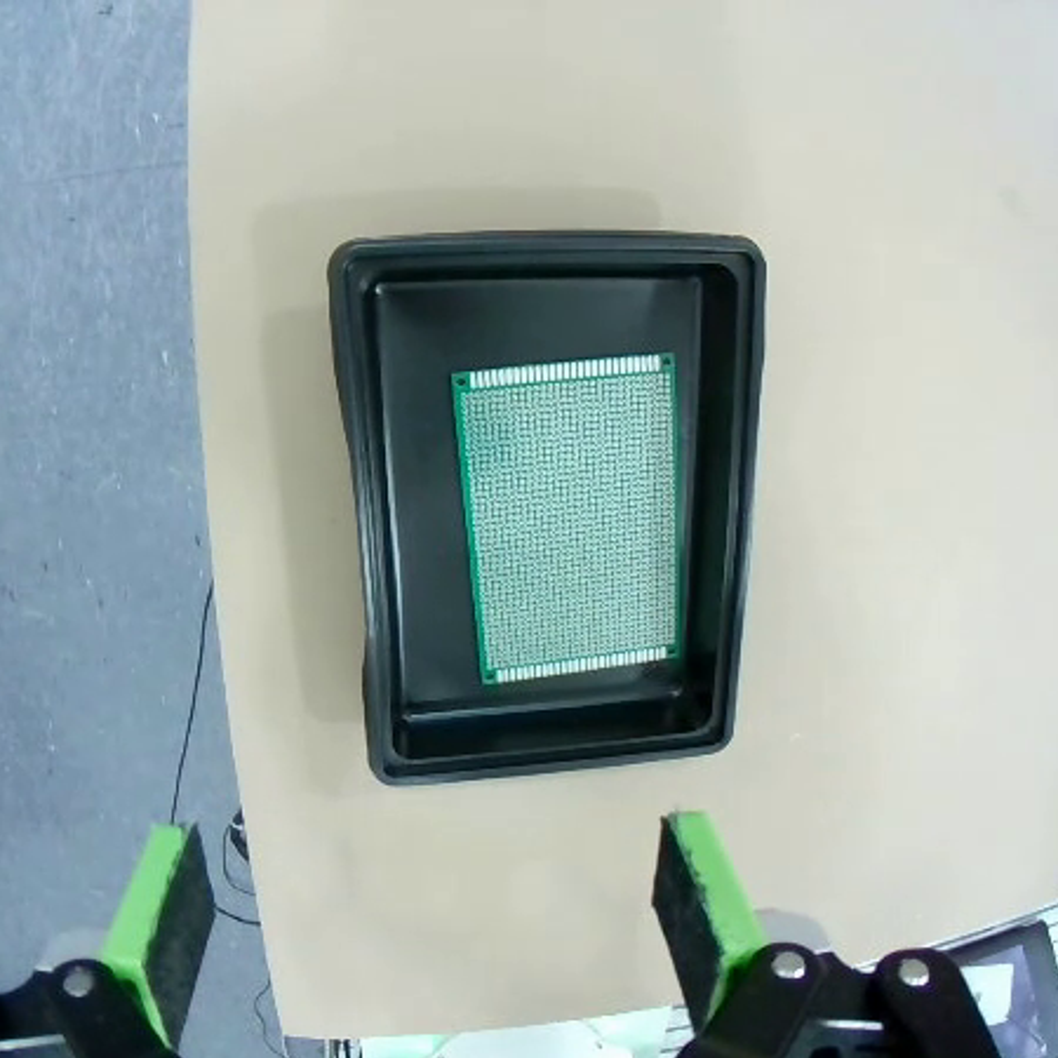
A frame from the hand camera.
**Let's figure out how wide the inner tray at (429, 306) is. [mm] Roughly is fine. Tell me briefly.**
Maybe 131 millimetres.

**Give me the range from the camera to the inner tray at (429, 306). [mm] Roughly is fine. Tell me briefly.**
272 millimetres or so.

